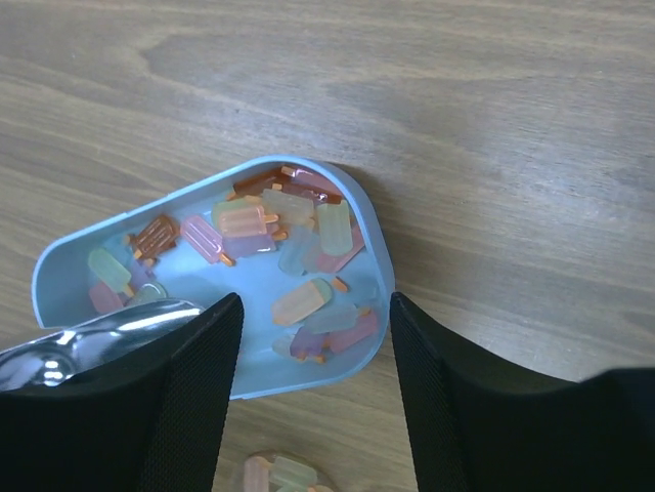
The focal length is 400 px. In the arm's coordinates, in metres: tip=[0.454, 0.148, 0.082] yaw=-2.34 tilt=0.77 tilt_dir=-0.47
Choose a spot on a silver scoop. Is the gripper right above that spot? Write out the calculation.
Silver scoop: pixel (48, 359)
Spot straight below the gripper: (349, 270)
Gap right in the picture ≈ -0.164 m
Gap up in the picture ≈ -0.052 m
Picture right, in the arm's axes = (cos(yaw), sin(yaw)) = (cos(-2.34), sin(-2.34)) = (-0.696, -0.718)
Picture up, in the arm's axes = (-sin(yaw), cos(yaw)) = (0.718, -0.696)
Move = gap right × picture right + gap up × picture up = -0.164 × (-0.696, -0.718) + (-0.052) × (0.718, -0.696) = (0.077, 0.154) m
Target = tip + move = (0.454, 0.148) + (0.077, 0.154) = (0.531, 0.302) m
Distance to move = √(0.077² + 0.154²) = 0.172 m
Lined up (within 0.02 m)? 0.172 ≥ 0.02, so no
